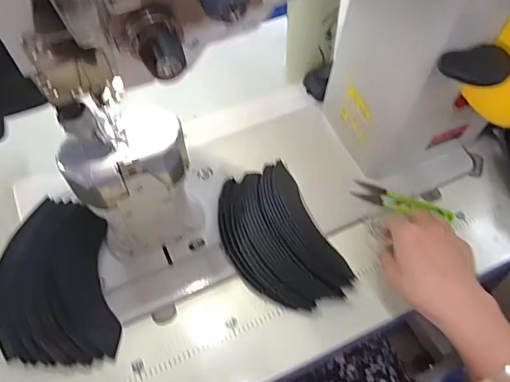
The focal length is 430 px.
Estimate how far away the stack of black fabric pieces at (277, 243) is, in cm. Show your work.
Edges: (228, 179), (311, 310)
True span across the view ≈ 17.3 cm
Span in the image = √((311 − 228)² + (310 − 179)²) = 155 px
Distance = focal length × true span / span in the image = 430 × 17.3 / 155 = 48.0 cm
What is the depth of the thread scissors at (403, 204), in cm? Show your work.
Edges: (353, 192), (453, 224)
True span across the view ≈ 12.6 cm
Span in the image = √((453 − 353)² + (224 − 192)²) = 105 px
Distance = focal length × true span / span in the image = 430 × 12.6 / 105 = 51.6 cm
